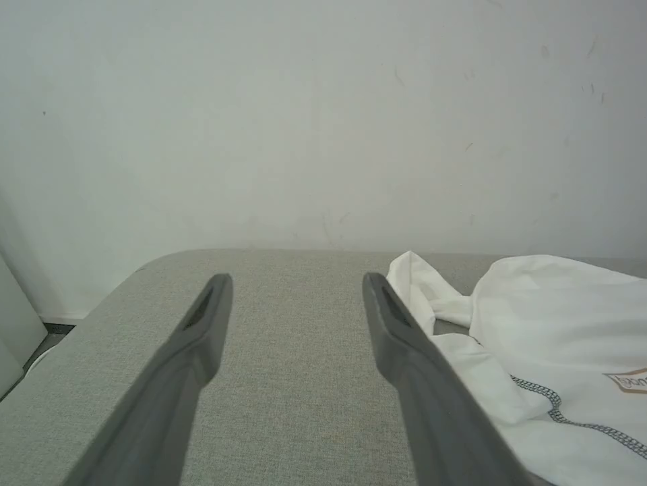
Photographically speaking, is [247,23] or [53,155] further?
[53,155]

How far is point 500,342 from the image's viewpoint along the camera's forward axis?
28.8 centimetres

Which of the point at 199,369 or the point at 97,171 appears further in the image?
the point at 97,171

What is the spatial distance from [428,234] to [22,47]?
799 mm

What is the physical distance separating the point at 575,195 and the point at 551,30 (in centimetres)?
26.3

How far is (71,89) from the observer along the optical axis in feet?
1.824

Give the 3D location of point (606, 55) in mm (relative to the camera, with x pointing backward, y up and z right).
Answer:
(-451, 262, 396)

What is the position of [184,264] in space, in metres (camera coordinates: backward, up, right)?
(-0.491, -0.034, -0.210)

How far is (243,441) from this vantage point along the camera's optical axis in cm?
24.1

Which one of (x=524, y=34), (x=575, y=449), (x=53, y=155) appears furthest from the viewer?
(x=53, y=155)

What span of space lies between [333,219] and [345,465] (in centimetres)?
45.2

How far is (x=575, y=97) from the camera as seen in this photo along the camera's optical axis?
0.483 metres

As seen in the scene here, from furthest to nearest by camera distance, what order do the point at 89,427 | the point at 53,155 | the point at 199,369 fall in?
the point at 53,155 > the point at 89,427 > the point at 199,369

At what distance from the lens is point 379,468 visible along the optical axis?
22.0cm

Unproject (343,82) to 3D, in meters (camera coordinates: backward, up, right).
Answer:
(-0.509, 0.248, 0.031)

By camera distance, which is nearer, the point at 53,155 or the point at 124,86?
the point at 124,86

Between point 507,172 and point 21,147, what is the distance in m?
0.922

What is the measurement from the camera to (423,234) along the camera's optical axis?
0.626 m

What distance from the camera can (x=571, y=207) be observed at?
0.568 m

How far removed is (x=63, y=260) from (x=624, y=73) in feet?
3.753

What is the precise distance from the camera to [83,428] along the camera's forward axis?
25.9 centimetres

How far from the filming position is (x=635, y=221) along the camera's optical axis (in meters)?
0.565

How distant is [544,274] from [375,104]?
34.4 cm
